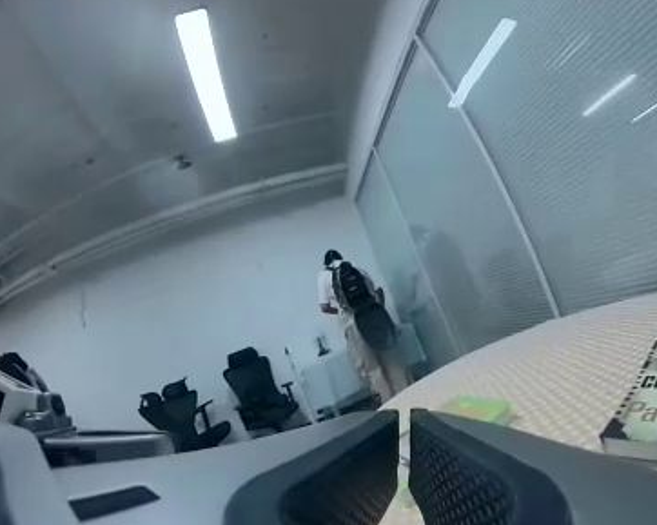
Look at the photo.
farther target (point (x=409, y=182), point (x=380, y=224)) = Point (x=380, y=224).
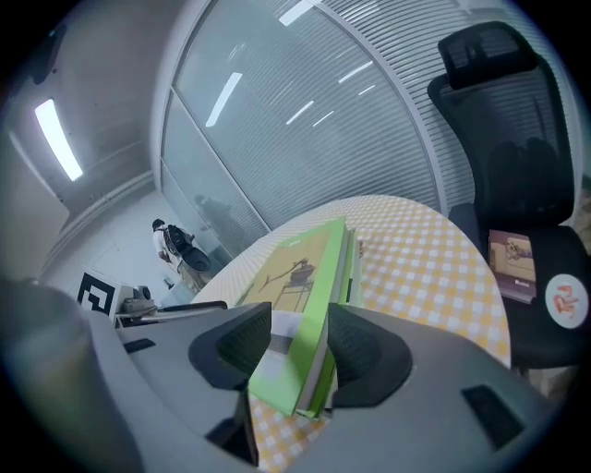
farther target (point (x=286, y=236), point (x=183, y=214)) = Point (x=183, y=214).
